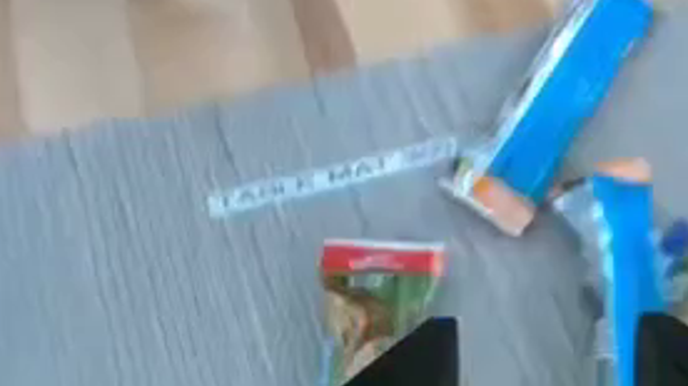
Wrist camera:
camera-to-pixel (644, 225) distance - 283 mm
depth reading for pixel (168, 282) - 305 mm
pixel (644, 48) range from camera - 347 mm
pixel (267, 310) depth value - 299 mm
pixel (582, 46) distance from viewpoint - 324 mm
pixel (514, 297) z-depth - 296 mm
